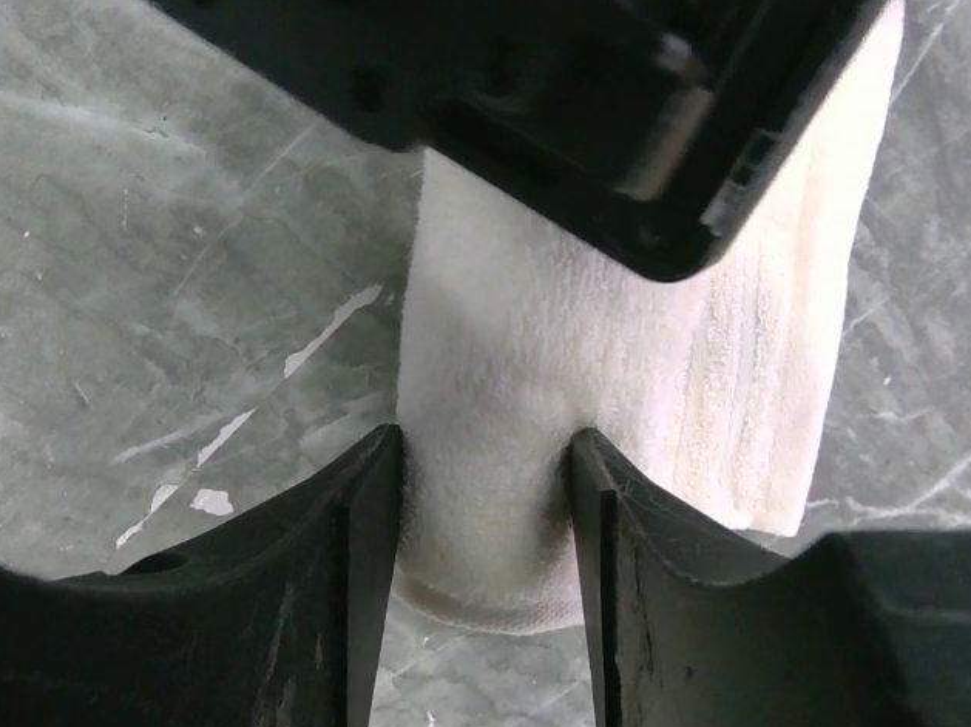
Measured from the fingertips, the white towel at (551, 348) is 3 centimetres away.
